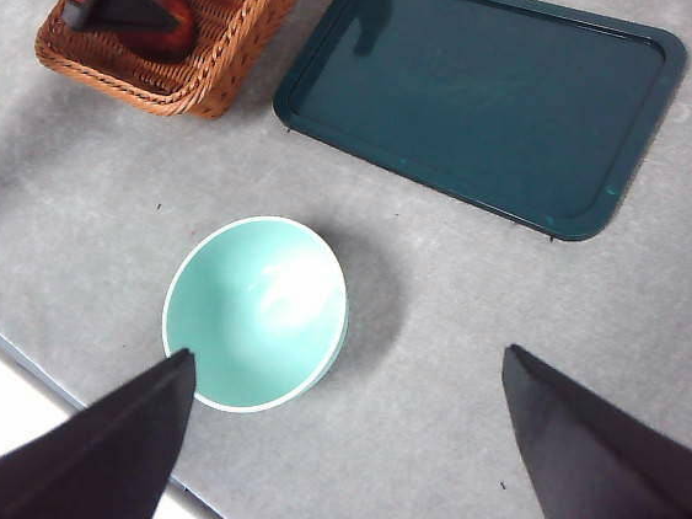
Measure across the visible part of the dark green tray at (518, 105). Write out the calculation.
Real span ≈ 26.7 cm
Opposite edges: (322, 18), (644, 147)
Apparent span = √((644 − 322)² + (147 − 18)²) = 347 px
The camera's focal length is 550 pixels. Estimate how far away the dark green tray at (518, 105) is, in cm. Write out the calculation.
Distance from the camera = focal length × real span / apparent span = 550 × 26.7 / 347 = 42.3 cm
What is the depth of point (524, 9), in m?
0.414
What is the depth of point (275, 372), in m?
0.355
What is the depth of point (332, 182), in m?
0.415
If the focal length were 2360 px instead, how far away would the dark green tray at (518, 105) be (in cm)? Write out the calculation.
Distance from the camera = focal length × real span / apparent span = 2360 × 26.7 / 347 = 181.6 cm
